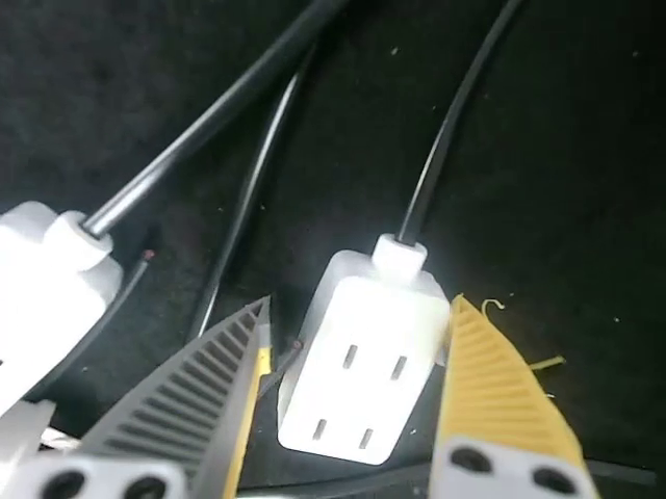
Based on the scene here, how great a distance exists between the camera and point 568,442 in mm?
80

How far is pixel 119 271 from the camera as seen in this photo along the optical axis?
0.111m

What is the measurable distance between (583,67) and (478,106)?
22mm

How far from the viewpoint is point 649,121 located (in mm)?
103

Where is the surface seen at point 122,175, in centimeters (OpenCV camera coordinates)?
(-4.4, -1.5, 10.4)

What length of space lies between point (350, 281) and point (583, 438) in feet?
0.323

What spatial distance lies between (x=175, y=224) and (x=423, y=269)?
0.061 metres

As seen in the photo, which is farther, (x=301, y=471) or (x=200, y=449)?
(x=301, y=471)

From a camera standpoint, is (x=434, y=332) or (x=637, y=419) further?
(x=637, y=419)

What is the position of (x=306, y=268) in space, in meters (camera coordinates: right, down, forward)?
(-0.004, 0.006, 0.116)

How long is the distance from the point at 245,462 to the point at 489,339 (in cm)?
8.5

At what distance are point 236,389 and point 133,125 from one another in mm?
59

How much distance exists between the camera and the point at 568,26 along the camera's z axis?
95 mm

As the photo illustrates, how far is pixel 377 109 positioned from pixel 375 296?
0.132 feet

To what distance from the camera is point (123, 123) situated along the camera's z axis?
3.94 inches

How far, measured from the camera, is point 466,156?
106mm

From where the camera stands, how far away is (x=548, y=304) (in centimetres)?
12.3

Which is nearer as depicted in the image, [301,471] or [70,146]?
[70,146]

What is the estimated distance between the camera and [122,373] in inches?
5.04

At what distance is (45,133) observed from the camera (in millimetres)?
101

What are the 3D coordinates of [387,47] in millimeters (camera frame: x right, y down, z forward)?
(13, -39, 96)

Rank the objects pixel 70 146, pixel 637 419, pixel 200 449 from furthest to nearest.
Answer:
pixel 637 419 → pixel 70 146 → pixel 200 449

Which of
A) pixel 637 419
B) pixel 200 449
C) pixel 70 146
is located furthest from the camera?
pixel 637 419
